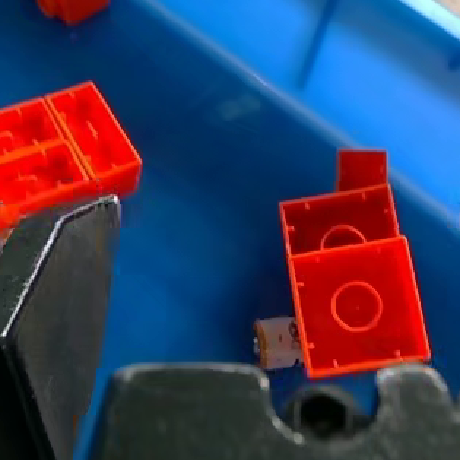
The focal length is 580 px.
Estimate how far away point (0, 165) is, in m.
0.161
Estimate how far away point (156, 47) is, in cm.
22.6
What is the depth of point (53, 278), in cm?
7.3
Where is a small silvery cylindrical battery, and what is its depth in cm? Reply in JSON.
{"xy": [278, 346], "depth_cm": 15.9}
